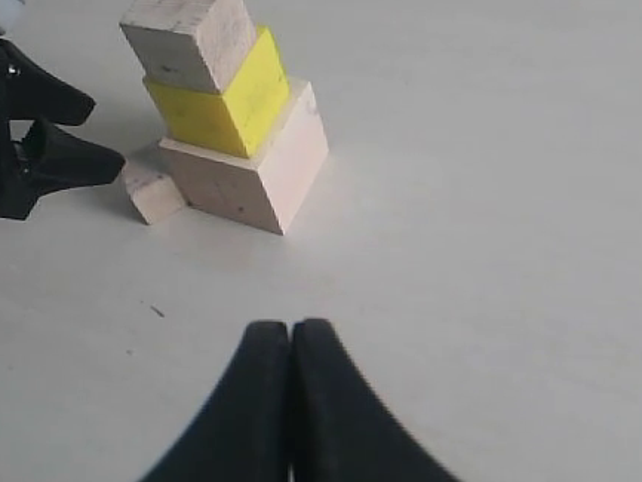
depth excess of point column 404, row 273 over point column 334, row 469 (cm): 42
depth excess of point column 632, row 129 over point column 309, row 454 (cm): 43
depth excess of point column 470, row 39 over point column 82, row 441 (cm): 12
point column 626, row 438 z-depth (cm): 42
